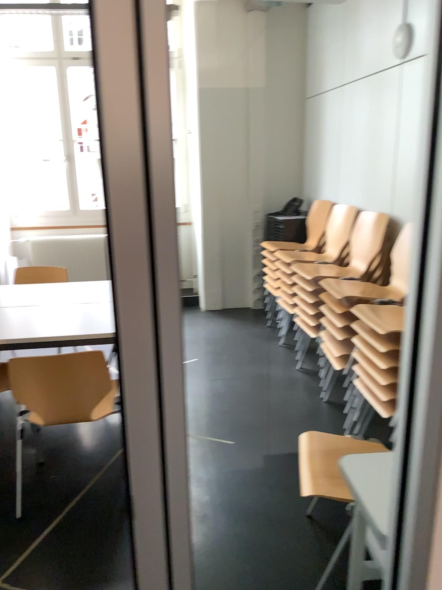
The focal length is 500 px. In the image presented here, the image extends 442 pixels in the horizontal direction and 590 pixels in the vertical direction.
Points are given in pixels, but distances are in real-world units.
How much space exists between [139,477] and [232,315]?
5.52 ft

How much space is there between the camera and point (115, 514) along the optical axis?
2.35 metres

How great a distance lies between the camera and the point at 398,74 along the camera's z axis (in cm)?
298

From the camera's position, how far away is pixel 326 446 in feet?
6.73

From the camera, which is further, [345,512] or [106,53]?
[345,512]

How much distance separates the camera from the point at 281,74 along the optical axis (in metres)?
2.28

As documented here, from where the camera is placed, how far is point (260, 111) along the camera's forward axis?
2.22 meters

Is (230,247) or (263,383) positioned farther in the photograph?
(263,383)

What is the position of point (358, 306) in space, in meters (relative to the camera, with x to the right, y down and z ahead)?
(0.68, 0.05, 2.44)

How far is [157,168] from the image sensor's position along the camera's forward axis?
67cm

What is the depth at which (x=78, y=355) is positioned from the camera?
2.25m

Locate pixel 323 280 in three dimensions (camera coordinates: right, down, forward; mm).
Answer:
(525, -75, 2539)

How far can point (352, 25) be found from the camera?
11.4 ft

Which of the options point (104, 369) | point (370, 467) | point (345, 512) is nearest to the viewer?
point (370, 467)

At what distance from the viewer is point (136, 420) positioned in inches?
30.2

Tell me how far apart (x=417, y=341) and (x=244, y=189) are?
1608 millimetres

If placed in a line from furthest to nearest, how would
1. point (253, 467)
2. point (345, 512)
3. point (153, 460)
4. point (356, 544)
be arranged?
point (253, 467)
point (345, 512)
point (356, 544)
point (153, 460)

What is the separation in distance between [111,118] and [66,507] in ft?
7.19

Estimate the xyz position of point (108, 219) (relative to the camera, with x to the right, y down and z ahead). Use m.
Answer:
(-0.15, -0.10, 0.68)

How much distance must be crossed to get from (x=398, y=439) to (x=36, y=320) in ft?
7.78

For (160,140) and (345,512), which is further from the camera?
(345,512)

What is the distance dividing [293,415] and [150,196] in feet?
7.76

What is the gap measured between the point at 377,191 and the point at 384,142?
0.31 meters
